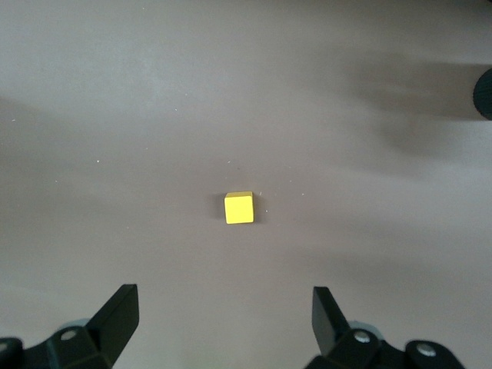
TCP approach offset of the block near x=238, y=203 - 38.0 cm
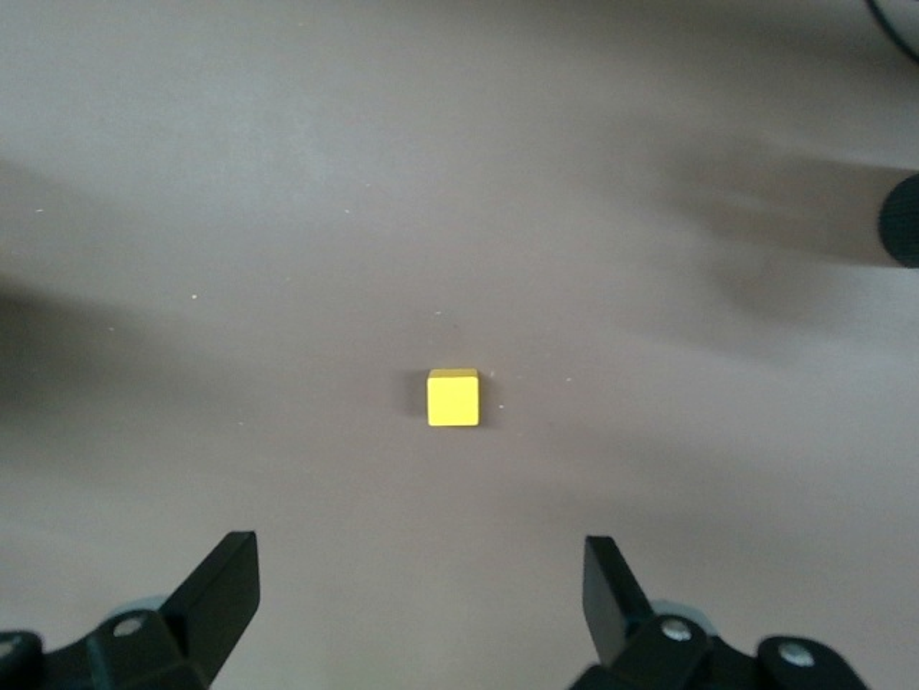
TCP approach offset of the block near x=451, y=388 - 38.9 cm
